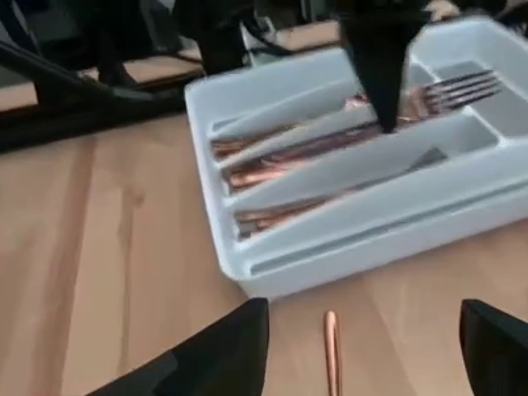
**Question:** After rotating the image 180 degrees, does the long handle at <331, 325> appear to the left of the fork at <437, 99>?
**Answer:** no

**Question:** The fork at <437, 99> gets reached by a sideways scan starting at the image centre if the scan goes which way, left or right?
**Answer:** right

